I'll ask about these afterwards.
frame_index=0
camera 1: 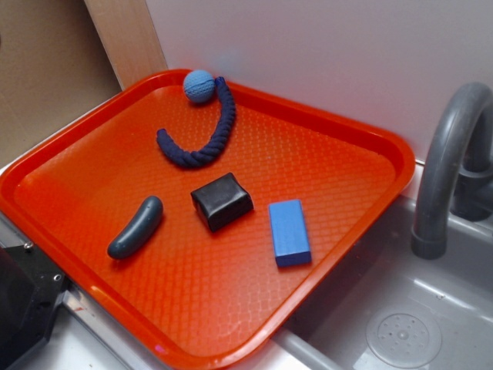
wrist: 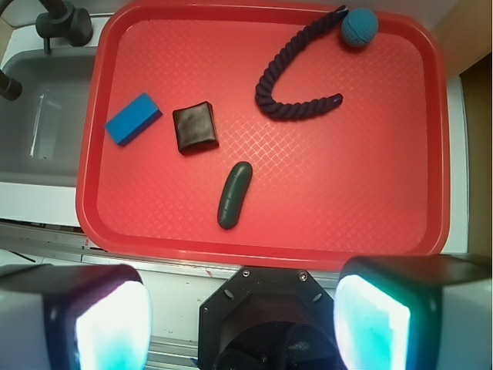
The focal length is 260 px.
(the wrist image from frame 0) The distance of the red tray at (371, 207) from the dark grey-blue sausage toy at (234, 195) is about 155 mm.
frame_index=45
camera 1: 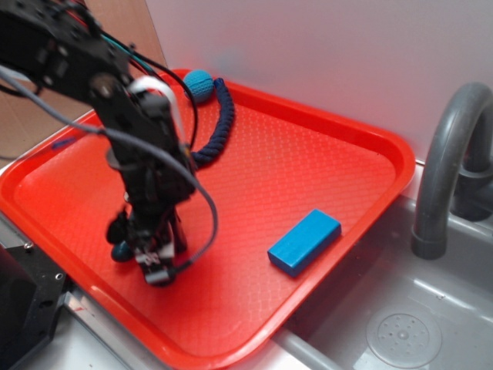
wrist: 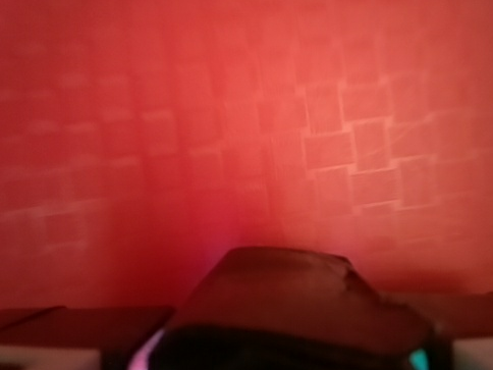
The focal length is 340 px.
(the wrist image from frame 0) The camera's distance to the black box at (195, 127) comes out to 281 mm.
